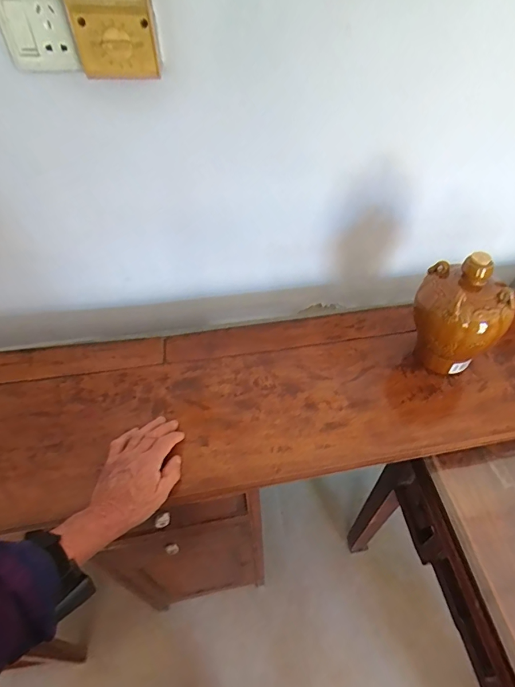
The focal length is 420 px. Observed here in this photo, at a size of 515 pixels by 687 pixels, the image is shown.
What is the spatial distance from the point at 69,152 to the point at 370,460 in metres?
0.672

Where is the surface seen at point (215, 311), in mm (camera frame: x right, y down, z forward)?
(-87, -69, 922)

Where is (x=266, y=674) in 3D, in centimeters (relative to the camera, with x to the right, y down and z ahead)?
(2.8, 93.9, 115.8)

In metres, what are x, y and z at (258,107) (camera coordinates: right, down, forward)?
(0.005, -0.400, 0.719)

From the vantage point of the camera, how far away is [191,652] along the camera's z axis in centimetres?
120.3

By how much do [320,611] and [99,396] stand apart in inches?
41.01

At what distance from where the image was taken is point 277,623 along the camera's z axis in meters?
1.234

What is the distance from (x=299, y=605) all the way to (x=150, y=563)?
2.149 feet

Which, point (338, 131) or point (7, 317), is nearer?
point (338, 131)

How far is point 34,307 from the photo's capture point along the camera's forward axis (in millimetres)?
905

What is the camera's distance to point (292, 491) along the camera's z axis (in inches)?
56.41

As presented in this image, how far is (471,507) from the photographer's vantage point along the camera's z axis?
2.036 feet

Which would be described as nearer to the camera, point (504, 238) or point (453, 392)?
point (453, 392)

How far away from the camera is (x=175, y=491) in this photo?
1.924 feet

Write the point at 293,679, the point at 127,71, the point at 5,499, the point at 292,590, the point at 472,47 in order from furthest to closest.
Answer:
the point at 292,590, the point at 293,679, the point at 472,47, the point at 5,499, the point at 127,71

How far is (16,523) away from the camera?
0.570 meters

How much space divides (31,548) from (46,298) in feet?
1.917

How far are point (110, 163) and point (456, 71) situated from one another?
1.943 ft

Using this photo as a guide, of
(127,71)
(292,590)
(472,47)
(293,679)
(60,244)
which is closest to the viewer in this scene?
(127,71)

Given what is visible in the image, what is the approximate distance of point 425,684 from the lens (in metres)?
1.117

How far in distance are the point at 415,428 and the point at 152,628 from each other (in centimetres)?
110.4

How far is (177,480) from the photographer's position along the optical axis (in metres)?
0.590

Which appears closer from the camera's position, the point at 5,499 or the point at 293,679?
the point at 5,499
